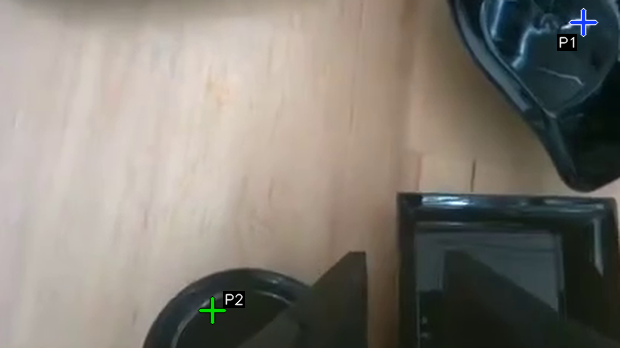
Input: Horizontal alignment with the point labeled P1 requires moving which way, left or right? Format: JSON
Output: {"value": "right"}
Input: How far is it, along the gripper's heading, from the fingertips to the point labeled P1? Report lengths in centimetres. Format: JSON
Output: {"value_cm": 4.0}
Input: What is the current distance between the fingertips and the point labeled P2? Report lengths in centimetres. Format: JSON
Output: {"value_cm": 4.6}
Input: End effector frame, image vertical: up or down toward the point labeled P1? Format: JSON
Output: {"value": "up"}
